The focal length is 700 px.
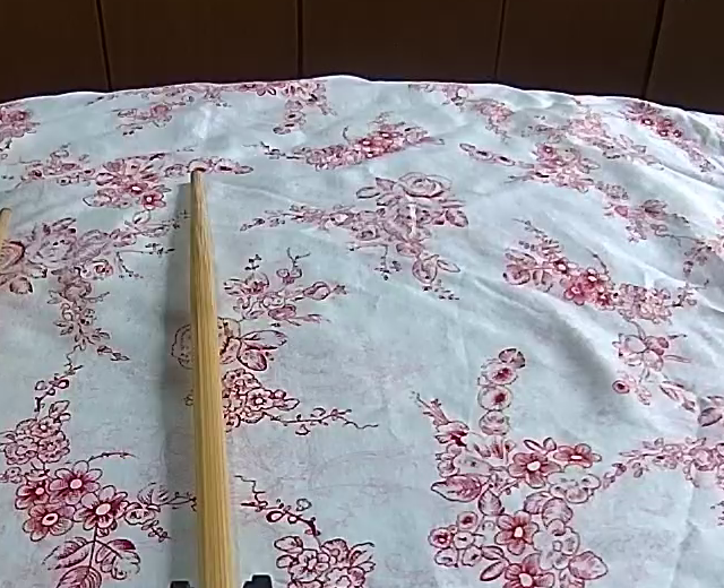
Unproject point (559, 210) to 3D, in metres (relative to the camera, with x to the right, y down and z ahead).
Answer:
(0.074, -0.033, 0.255)

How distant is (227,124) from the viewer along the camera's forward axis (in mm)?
281

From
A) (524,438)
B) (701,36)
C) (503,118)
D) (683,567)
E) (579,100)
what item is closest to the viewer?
(683,567)

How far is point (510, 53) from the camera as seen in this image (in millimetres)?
1413

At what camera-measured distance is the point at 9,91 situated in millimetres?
1230

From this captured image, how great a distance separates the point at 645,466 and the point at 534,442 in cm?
3.0

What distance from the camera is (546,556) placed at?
0.14 metres

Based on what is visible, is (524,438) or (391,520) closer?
(391,520)

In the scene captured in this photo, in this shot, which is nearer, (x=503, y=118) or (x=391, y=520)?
(x=391, y=520)

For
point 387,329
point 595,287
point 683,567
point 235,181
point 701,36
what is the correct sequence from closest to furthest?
point 683,567 < point 387,329 < point 595,287 < point 235,181 < point 701,36

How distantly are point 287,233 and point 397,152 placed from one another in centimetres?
7.6

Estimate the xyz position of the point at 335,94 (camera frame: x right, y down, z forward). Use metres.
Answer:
(-0.009, -0.092, 0.315)

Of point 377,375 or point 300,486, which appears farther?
point 377,375

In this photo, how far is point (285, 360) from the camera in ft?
0.58

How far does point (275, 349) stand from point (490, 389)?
0.06m

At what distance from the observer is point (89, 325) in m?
0.18

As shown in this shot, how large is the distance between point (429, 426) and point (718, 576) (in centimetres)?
7.9

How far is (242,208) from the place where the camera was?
0.23m

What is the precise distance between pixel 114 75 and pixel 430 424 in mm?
1297

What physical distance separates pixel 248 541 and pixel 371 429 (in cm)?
4.2

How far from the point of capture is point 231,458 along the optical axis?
0.492 ft

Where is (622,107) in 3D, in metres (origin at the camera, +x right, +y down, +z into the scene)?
(0.143, -0.104, 0.354)

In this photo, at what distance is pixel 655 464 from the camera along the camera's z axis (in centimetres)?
16.1
